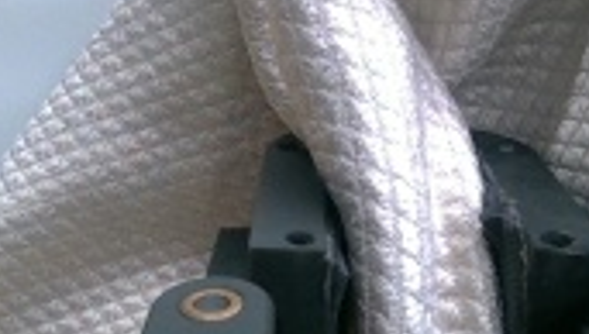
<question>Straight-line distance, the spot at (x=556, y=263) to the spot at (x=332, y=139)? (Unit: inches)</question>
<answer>1.1 in</answer>
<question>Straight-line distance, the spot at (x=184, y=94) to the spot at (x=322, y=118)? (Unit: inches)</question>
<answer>0.9 in</answer>
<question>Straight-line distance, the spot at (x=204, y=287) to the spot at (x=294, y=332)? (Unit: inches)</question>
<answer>0.4 in</answer>
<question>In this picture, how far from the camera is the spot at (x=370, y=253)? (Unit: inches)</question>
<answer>3.2 in</answer>
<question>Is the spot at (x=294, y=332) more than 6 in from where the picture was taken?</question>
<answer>no</answer>
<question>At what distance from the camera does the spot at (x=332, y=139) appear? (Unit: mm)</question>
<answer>86 mm</answer>
